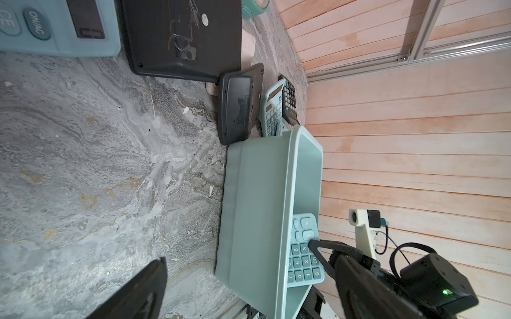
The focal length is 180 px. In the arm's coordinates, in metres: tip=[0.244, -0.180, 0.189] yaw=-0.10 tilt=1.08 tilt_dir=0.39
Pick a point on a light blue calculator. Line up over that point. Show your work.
Light blue calculator: pixel (70, 28)
Spot straight below the gripper: (108, 212)
Offset right in the picture ≈ -0.032 m
Offset up in the picture ≈ 0.147 m
Picture right, in the arm's axes = (cos(yaw), sin(yaw)) = (cos(-0.10), sin(-0.10)) = (0.995, -0.100)
Picture up, in the arm's axes = (-sin(yaw), cos(yaw)) = (0.100, 0.995)
Move = offset right * picture right + offset up * picture up = -0.032 * (0.995, -0.100) + 0.147 * (0.100, 0.995) = (-0.017, 0.149) m
Target = tip + move = (0.244, -0.180) + (-0.017, 0.149) = (0.227, -0.031) m
Distance to move = sqrt((-0.017)^2 + 0.149^2) = 0.150 m
Lined up before moving (within 0.02 m)? 0.150 >= 0.02, so no
